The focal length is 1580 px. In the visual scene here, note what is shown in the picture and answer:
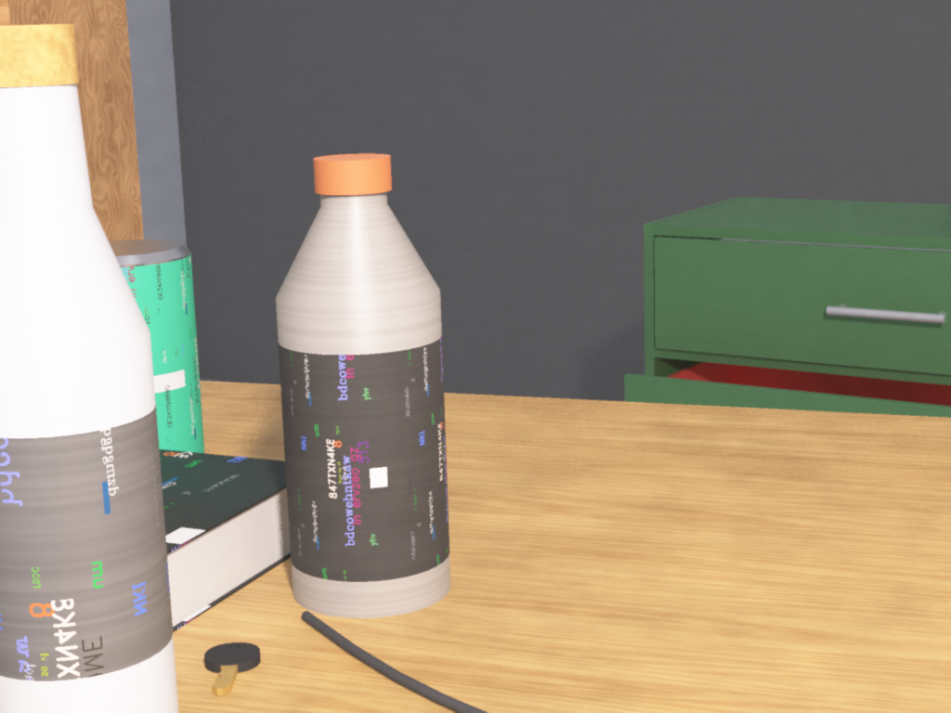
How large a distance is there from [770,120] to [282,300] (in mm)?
3453

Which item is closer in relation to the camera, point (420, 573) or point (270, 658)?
point (270, 658)

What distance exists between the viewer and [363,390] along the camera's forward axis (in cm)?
60.0

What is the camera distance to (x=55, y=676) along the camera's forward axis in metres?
0.47

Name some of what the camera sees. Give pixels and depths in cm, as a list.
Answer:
- bottle [363, 405]: 60.1 cm

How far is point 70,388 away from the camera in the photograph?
453 mm

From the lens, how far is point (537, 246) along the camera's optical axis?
14.250ft

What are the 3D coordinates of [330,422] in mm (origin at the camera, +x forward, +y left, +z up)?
(604, 56, -25)

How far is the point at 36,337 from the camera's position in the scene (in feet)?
1.48

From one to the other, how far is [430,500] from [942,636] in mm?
200

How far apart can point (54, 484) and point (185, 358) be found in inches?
12.93

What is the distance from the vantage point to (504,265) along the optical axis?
4.41 m

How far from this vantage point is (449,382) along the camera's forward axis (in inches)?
180.65

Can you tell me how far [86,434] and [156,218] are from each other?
179.03 inches

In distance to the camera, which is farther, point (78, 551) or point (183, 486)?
point (183, 486)

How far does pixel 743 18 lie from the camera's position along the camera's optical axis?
3.90m

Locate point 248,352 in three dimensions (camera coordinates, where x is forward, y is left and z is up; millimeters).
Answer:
(4975, 716, 13)

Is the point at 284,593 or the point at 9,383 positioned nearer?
the point at 9,383
